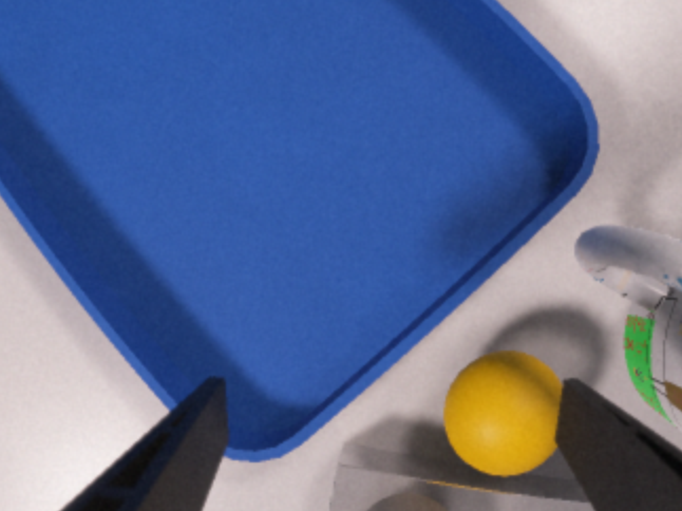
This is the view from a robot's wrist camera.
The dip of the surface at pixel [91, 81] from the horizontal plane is 0 deg.
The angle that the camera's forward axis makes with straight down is 5 deg.
